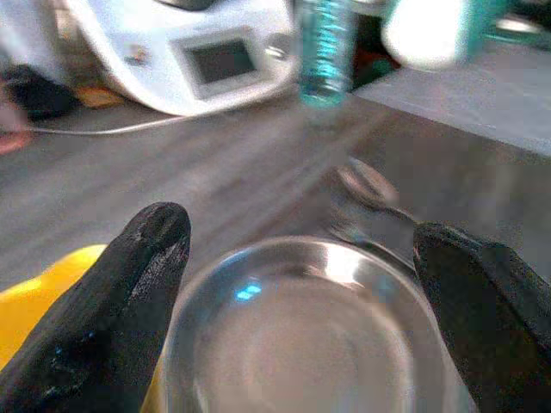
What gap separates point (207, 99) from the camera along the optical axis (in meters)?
0.455

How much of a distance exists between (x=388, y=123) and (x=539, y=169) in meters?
0.178

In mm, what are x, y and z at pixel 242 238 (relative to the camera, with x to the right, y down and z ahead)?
(-30, 29, 300)

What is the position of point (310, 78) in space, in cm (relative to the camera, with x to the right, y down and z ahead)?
(4.6, -17.7, 48.7)

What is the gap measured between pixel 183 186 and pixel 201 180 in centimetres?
1.9

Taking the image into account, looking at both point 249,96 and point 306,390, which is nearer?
point 306,390

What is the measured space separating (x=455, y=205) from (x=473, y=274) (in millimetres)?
286

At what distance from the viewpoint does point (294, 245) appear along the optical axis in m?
0.254

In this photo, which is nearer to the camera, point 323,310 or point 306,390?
point 306,390

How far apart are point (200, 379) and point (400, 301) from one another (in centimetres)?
13.2

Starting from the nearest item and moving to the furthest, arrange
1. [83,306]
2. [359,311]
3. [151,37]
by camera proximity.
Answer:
[83,306] < [359,311] < [151,37]

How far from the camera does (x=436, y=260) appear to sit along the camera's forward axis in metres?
0.092

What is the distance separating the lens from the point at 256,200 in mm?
339

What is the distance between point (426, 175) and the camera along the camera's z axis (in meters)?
0.370

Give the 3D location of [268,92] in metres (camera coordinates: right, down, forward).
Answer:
(-0.014, -0.160, 0.496)

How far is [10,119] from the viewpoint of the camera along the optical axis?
0.435 meters

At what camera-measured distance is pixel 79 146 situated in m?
0.425

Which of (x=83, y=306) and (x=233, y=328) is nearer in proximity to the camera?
(x=83, y=306)

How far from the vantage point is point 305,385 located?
20.3 centimetres

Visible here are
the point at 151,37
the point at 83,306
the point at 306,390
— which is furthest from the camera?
the point at 151,37

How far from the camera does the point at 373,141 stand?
42.6cm

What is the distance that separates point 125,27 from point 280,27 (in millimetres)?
216

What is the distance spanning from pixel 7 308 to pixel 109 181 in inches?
7.95
